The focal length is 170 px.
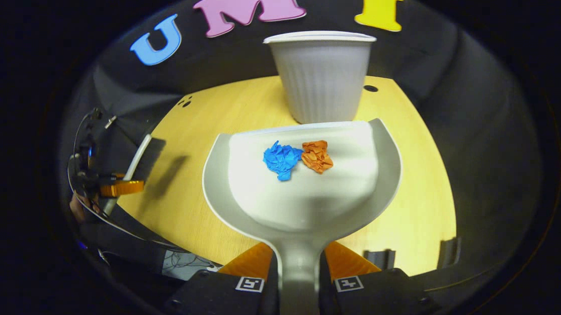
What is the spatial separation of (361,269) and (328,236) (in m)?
0.046

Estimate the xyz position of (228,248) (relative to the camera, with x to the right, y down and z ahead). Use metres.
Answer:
(-0.090, 0.165, 0.212)

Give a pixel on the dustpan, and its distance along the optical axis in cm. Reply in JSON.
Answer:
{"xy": [302, 194], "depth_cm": 16.2}

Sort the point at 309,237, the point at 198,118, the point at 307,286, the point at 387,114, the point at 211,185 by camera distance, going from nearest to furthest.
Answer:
1. the point at 307,286
2. the point at 309,237
3. the point at 211,185
4. the point at 387,114
5. the point at 198,118

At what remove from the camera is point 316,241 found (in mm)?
105

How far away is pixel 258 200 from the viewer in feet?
0.548

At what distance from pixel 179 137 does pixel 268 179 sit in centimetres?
41.9

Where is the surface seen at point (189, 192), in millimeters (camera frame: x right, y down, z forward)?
(-197, 80, 300)

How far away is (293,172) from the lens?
17.9 centimetres

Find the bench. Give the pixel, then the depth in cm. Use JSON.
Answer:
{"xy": [417, 204], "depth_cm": 17.4}

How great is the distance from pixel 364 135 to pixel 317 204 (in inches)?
4.27

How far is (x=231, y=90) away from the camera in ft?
1.782

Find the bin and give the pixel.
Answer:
(321, 76)

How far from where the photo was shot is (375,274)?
0.172 feet

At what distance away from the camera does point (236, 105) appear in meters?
0.457

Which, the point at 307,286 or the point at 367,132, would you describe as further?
the point at 367,132

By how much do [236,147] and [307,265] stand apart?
17.4 centimetres

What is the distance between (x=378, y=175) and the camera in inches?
5.69

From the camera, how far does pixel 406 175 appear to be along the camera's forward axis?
20.8cm

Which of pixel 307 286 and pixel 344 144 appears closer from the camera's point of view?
pixel 307 286
